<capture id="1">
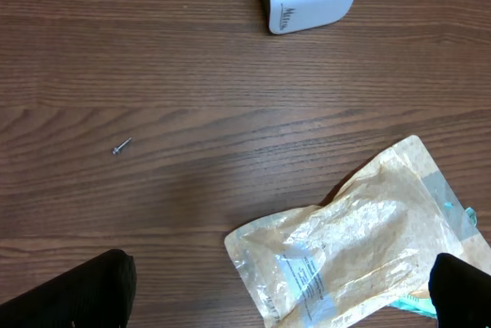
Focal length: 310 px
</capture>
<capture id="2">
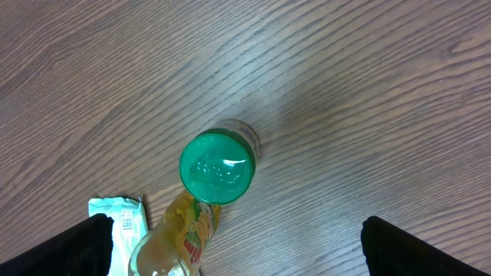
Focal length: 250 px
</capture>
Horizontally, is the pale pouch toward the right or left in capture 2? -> left
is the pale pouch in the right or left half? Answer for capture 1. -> right
